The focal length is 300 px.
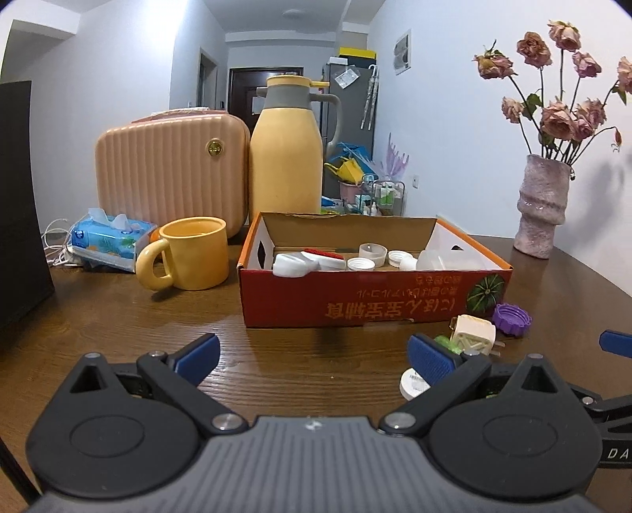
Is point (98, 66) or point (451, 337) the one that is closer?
point (451, 337)

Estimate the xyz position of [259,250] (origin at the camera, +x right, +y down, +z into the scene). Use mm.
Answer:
(-73, -17, 386)

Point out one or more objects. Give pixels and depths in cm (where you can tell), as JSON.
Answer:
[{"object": "clear container", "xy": [442, 259]}, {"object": "yellow mug", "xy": [194, 253], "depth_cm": 35.1}, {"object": "red cardboard box", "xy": [375, 300], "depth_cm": 30.4}]

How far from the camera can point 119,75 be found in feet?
6.346

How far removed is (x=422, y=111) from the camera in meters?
1.679

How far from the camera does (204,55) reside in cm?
275.0

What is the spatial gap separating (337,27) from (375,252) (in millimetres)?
4337

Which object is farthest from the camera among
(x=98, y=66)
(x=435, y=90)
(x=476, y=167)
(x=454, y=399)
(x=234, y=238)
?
(x=98, y=66)

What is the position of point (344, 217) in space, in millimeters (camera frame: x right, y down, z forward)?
(50, -79, 498)

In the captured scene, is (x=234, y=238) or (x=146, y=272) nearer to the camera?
(x=146, y=272)

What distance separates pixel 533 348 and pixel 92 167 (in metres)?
3.406

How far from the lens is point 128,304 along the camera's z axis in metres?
0.325

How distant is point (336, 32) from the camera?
10.826ft

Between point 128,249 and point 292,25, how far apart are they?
4455mm

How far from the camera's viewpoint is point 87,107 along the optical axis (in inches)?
79.01

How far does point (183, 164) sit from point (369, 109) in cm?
280.3

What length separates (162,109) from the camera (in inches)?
85.00

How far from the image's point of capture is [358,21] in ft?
8.891
